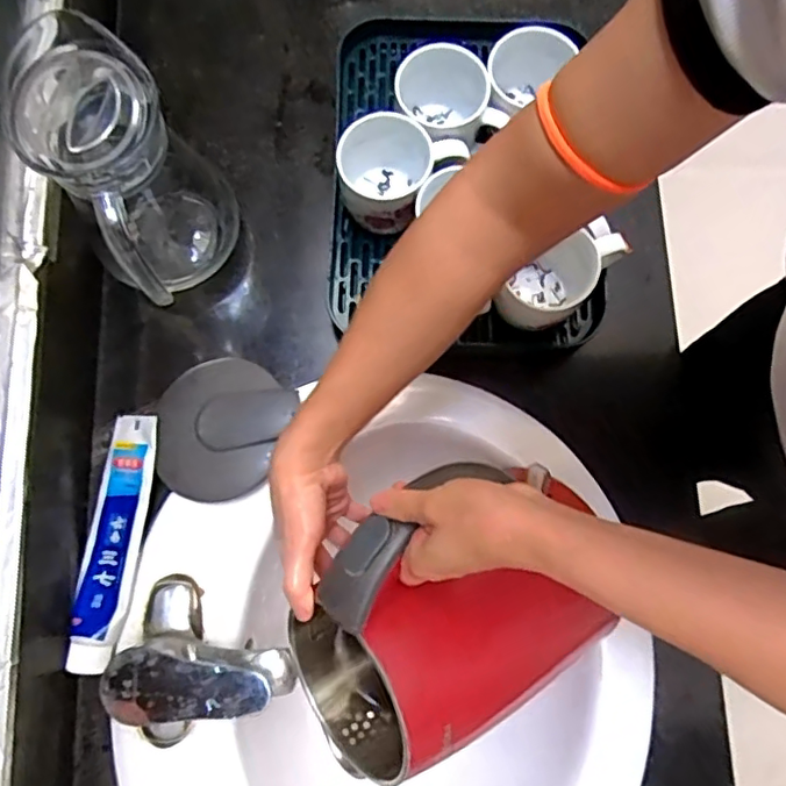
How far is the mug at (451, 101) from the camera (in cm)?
58.6
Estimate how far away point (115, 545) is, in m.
0.534
